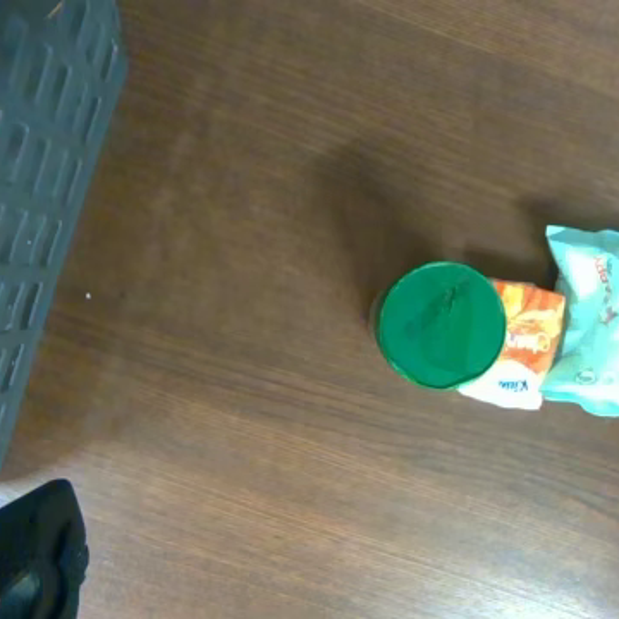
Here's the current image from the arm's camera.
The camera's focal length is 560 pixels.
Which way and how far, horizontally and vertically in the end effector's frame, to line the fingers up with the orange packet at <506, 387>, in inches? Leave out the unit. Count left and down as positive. -3.5, 4.8
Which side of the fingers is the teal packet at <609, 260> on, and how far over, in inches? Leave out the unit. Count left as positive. -5.9
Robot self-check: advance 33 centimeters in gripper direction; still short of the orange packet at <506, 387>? No
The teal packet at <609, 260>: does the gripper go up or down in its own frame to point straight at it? down
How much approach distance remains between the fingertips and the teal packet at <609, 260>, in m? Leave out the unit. 0.246
